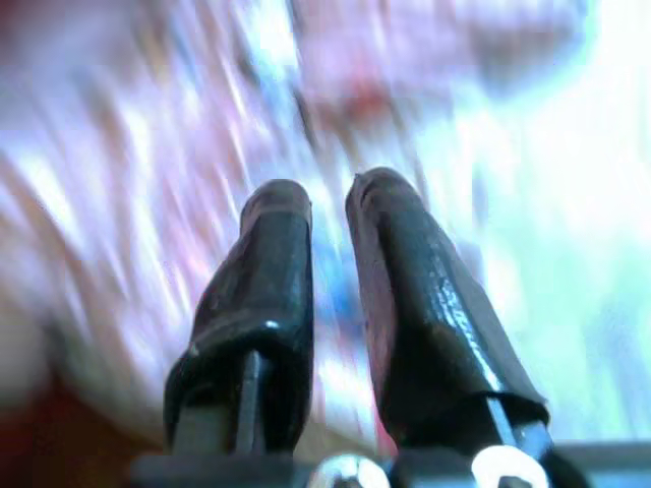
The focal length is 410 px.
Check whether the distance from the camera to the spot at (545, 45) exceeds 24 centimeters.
yes
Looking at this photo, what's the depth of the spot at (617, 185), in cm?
about 41 centimeters
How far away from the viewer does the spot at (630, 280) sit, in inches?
about 14 inches
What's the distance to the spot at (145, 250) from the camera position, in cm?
about 36 centimeters
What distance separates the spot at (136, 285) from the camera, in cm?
about 35 centimeters
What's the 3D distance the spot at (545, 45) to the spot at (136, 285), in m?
about 0.56 meters
